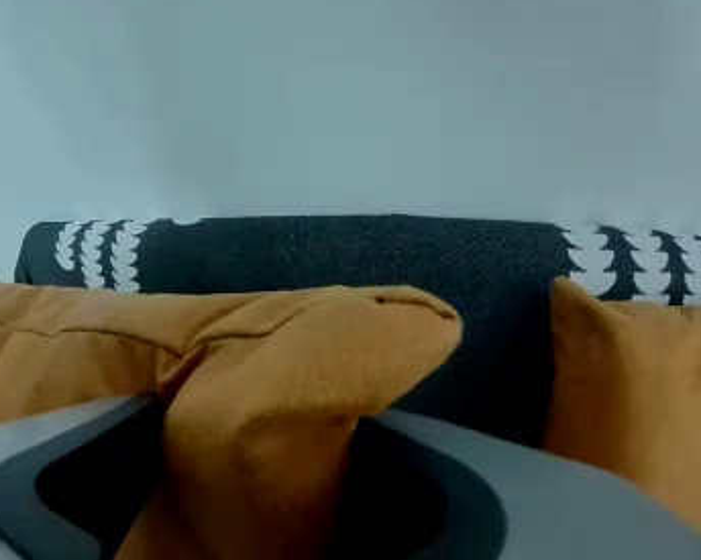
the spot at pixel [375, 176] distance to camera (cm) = 28
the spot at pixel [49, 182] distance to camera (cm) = 30
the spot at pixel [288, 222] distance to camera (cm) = 29
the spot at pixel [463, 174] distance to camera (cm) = 28
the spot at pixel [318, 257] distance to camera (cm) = 28
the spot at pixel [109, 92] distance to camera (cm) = 23
